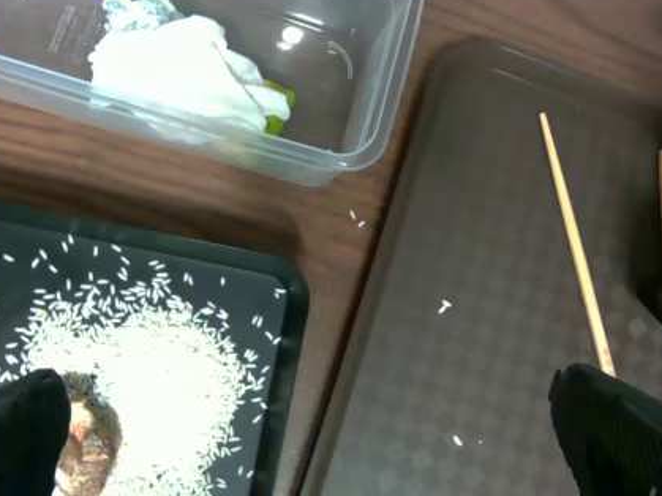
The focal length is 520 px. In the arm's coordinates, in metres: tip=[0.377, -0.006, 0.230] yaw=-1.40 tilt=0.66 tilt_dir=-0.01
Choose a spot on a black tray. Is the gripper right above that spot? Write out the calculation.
Black tray: pixel (283, 291)
Going straight down, the gripper lands at: (257, 336)
Error right in the picture ≈ 0.016 m
Error up in the picture ≈ 0.029 m
Picture right, in the arm's axes = (cos(yaw), sin(yaw)) = (cos(-1.40), sin(-1.40)) = (0.170, -0.985)
Picture up, in the arm's axes = (-sin(yaw), cos(yaw)) = (0.985, 0.170)
Move = error right × picture right + error up × picture up = 0.016 × (0.170, -0.985) + 0.029 × (0.985, 0.170) = (0.031, -0.011) m
Goal = tip + move = (0.377, -0.006) + (0.031, -0.011) = (0.408, -0.017) m
Distance to move = √(0.031² + (-0.011)²) = 0.033 m
Lined up (within 0.02 m)? 0.033 ≥ 0.02, so no
